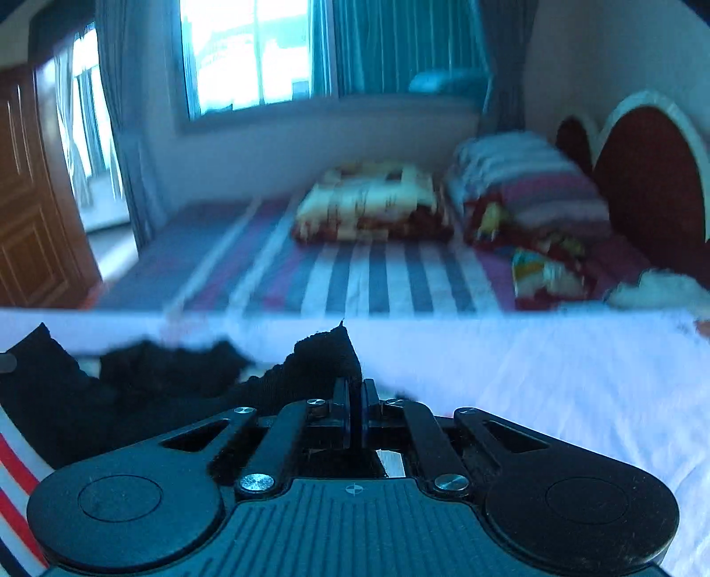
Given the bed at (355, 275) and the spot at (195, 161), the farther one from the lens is the spot at (195, 161).
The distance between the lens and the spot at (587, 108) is 1073 mm.
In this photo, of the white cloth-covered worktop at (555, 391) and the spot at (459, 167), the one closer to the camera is the white cloth-covered worktop at (555, 391).
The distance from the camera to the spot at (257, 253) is 1030 mm.
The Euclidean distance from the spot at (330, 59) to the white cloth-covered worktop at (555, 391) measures 1677 mm.
